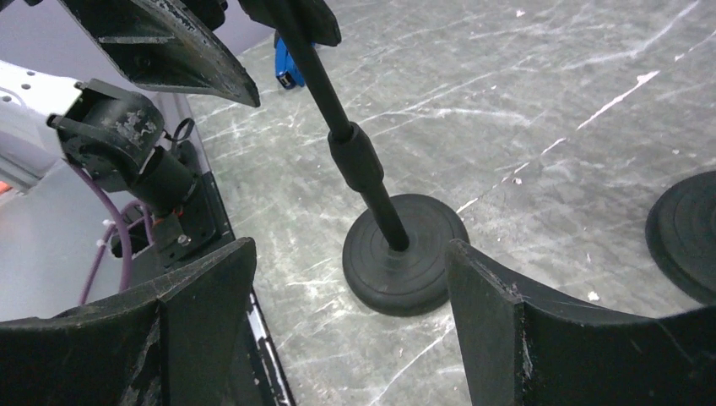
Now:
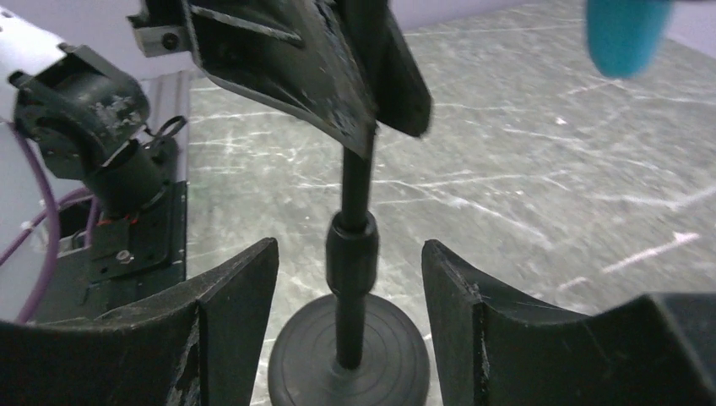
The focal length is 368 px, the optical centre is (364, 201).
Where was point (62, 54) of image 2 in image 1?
[79, 91]
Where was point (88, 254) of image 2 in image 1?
[154, 248]
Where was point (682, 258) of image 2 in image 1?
[646, 95]
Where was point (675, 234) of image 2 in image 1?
[638, 77]
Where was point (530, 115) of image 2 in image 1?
[491, 17]
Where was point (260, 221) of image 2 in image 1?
[281, 181]
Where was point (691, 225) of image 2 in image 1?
[651, 65]
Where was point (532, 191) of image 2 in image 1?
[504, 83]
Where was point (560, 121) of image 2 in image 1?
[519, 13]
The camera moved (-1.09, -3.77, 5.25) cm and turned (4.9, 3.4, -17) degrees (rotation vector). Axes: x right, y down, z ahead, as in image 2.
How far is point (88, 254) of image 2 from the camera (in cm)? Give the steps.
In image 1: (154, 248)
Lens distortion: small
Corrected for the turn = (154, 248) rotated by (-4.9, -3.4, 17) degrees = (113, 212)
Disparity in y = 212 − 254 = -42 px
Pixels from centre = 212 − 201 = 11 px
Depth = (focal length × move down − pixels from centre × move ahead) ÷ disparity = (368 × (-3.77) − 11 × 5.25) ÷ (-42) = (-1387.36 − 57.75) ÷ (-42) = -1445.11 ÷ (-42) = 34.4 cm
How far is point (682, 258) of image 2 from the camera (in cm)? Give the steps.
In image 1: (646, 95)
Lens distortion: small
Corrected for the turn = (646, 95) rotated by (-4.9, -3.4, 17) degrees = (623, 210)
Disparity in x = 623 − 682 = -59 px
Pixels from centre = 623 − 364 = 259 px
Depth = (focal length × move right − pixels from centre × move ahead) ÷ disparity = (368 × (-1.09) − 259 × 5.25) ÷ (-59) = (-401.12 − 1359.75) ÷ (-59) = -1760.87 ÷ (-59) = 29.8 cm
